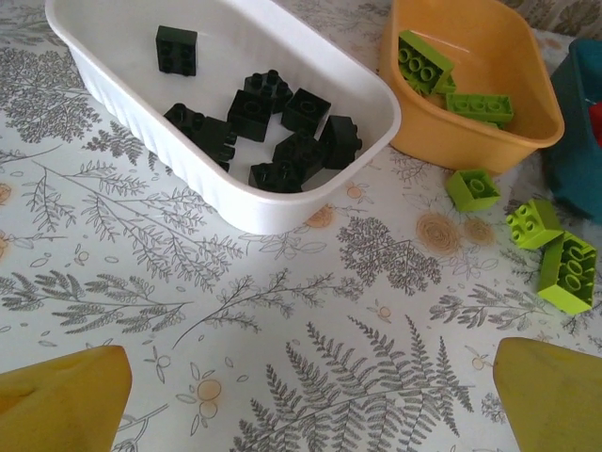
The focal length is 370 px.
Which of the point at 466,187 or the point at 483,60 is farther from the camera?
the point at 483,60

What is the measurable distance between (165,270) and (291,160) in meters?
0.12

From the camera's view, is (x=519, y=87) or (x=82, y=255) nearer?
(x=82, y=255)

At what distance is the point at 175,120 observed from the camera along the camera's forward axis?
273 mm

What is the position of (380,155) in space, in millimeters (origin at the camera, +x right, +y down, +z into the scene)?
(70, -65, 337)

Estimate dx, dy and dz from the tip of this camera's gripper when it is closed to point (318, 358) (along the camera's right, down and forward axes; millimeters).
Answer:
(7, 48, 135)

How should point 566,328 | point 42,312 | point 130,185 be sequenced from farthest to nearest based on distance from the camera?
point 566,328, point 130,185, point 42,312

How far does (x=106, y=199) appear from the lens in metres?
0.25

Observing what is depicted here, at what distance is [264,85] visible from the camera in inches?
12.58

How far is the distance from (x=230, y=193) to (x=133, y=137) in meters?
0.13

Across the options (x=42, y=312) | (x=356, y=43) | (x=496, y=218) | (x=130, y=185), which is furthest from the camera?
(x=356, y=43)

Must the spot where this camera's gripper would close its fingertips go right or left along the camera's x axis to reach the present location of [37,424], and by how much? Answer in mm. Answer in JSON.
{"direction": "left", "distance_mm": 50}

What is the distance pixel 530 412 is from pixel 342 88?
276 mm

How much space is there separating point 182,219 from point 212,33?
20.6 centimetres

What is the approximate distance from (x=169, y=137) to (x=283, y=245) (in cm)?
10.5

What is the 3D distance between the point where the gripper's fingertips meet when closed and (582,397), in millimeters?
56

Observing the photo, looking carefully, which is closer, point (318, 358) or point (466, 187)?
point (318, 358)

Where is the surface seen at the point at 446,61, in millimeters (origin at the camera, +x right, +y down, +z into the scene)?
(138, -160, 353)

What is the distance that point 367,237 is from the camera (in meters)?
0.29

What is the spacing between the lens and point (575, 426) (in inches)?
2.64

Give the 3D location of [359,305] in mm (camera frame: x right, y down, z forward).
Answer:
(39, 55, 255)

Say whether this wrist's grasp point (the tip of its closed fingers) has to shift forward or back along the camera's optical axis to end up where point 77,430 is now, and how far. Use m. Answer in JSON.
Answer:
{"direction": "back", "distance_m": 0.018}

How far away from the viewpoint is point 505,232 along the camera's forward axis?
12.79 inches

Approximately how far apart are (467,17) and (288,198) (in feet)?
1.28

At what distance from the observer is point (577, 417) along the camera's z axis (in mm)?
67

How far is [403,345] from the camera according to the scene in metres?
0.25

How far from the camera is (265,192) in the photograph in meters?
0.20
